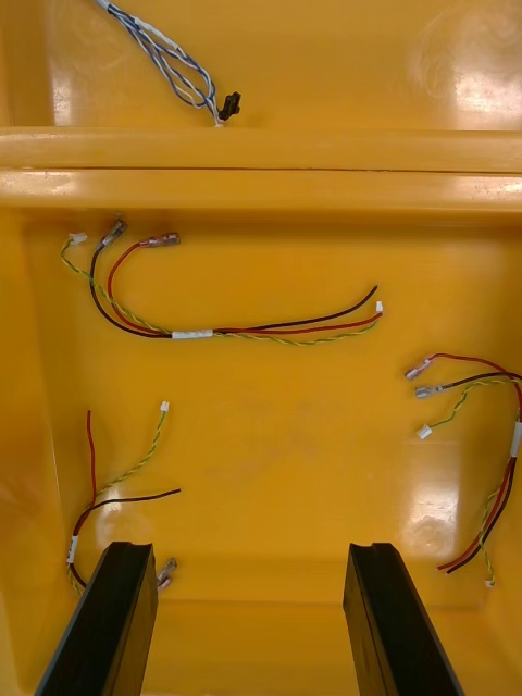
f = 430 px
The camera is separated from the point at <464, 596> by 31 cm.
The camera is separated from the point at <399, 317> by 25 cm.
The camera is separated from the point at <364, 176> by 17 cm.
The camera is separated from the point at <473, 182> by 17 cm.
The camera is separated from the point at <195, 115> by 22 cm.
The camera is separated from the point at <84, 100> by 22 cm.
